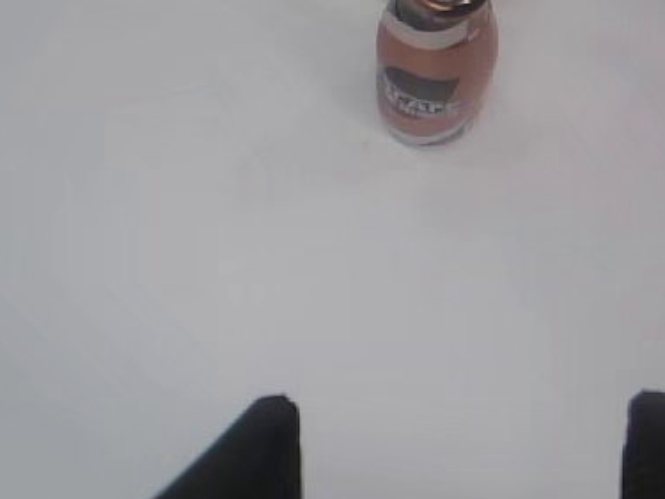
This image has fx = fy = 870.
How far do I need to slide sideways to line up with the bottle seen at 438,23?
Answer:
0.007 m to the left
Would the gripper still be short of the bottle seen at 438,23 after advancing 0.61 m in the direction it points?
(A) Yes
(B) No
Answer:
(B) No
